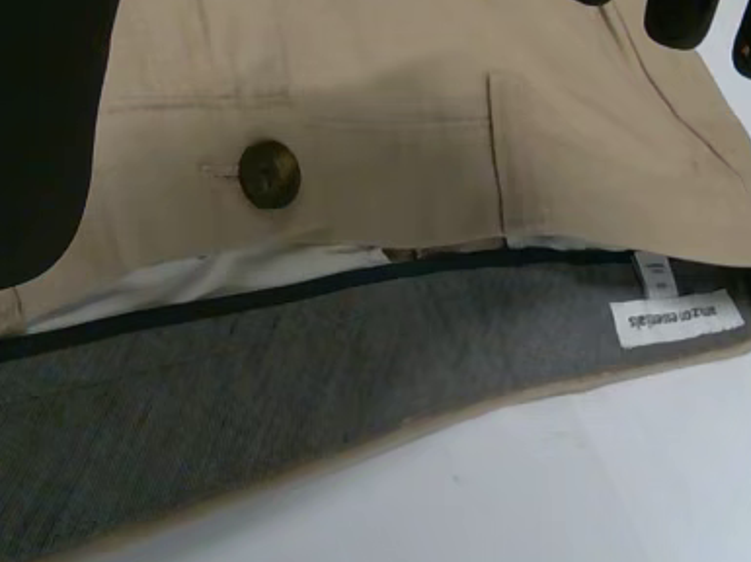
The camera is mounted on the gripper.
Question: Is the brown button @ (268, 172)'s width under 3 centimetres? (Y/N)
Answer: Y

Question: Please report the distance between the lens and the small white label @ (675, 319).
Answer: 29.4 centimetres

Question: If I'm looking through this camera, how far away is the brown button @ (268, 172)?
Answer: 21.8 centimetres

